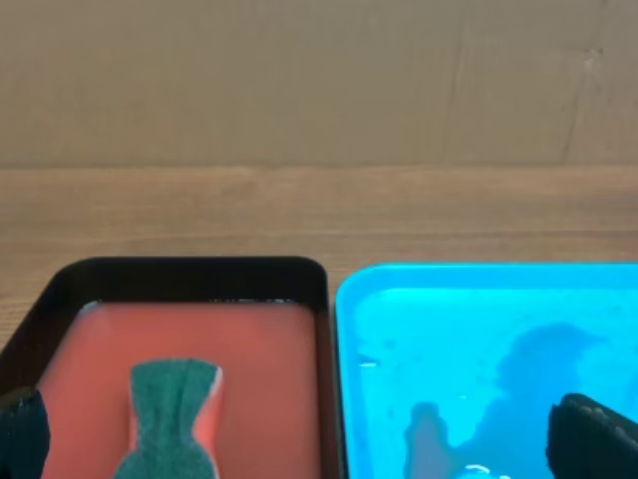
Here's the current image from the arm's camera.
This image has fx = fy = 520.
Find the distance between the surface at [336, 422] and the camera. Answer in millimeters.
About 275 millimeters.
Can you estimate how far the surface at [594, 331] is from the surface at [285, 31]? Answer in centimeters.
It's about 41.3 centimeters.
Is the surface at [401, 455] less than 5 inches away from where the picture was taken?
no
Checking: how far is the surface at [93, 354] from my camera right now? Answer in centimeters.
Around 33.3 centimeters.
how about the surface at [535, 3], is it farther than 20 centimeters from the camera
yes
